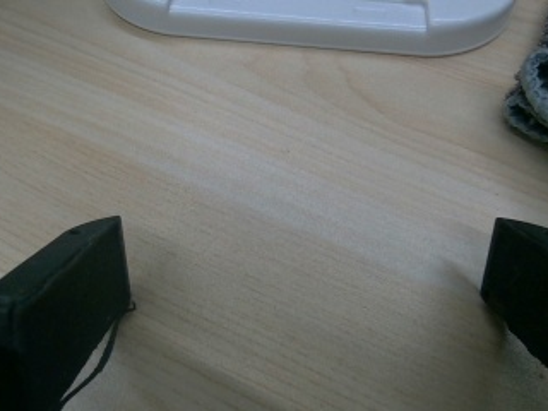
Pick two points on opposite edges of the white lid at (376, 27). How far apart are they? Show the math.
True span: about 13.4 cm
Edges: (144, 27), (502, 27)
Span in pixels = 502 - 144 = 358 px
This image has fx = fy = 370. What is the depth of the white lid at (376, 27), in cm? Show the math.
Distance = focal length * true span / span in pixels = 370 * 13.4 / 358 = 13.8 cm
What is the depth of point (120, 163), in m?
0.12
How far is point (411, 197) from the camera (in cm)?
11.0
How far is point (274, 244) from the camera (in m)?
0.10
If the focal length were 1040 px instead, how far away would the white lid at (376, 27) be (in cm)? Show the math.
Distance = focal length * true span / span in pixels = 1040 * 13.4 / 358 = 38.9 cm
